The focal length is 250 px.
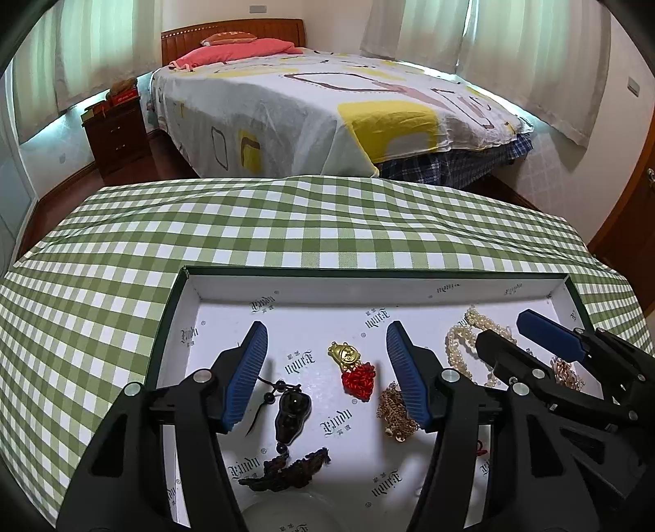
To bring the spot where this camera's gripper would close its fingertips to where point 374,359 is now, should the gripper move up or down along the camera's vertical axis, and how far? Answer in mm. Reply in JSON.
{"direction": "down", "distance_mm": 24}

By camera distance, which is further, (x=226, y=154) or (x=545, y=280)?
(x=226, y=154)

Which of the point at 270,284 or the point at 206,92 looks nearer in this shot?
the point at 270,284

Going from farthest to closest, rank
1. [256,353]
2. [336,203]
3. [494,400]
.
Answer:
1. [336,203]
2. [256,353]
3. [494,400]

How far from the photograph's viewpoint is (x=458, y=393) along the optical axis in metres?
0.06

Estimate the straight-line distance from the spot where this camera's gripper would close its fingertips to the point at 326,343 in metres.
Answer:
0.03

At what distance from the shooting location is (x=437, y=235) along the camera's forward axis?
216 millimetres

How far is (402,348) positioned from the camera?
0.10 metres

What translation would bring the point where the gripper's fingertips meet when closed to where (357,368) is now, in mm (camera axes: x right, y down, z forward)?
(17, 25, 6)

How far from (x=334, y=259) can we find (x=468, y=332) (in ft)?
0.39

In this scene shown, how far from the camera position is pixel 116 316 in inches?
5.79

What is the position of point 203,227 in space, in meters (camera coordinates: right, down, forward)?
(-0.116, -0.035, 0.214)

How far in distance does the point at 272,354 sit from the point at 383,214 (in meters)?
0.18

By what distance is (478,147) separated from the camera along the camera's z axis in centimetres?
55.4

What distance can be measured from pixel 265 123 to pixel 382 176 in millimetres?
212

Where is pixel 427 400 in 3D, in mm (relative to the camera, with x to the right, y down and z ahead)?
(31, 42, 66)

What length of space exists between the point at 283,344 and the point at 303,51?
7.556 feet

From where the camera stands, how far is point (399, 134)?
0.33 meters

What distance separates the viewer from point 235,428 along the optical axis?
0.373ft

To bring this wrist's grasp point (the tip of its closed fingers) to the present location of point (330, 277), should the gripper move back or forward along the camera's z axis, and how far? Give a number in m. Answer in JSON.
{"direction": "forward", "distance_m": 0.021}

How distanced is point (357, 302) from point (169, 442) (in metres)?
0.15

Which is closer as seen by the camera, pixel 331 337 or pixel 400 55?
pixel 331 337

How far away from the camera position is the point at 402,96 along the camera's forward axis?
0.39m

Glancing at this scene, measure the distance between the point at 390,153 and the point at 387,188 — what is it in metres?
0.09

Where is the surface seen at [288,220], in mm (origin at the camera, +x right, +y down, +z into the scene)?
(-36, -41, 230)

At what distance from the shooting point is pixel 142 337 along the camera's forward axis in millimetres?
141

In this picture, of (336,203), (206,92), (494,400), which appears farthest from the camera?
(206,92)
